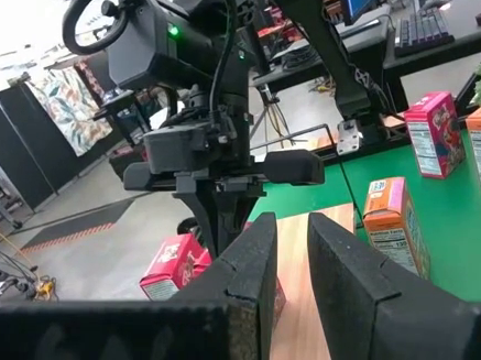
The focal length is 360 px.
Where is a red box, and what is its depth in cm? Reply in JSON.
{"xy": [430, 116], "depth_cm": 54.3}
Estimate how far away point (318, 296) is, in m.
0.09
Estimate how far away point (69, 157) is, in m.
5.60
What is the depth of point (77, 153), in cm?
563.6
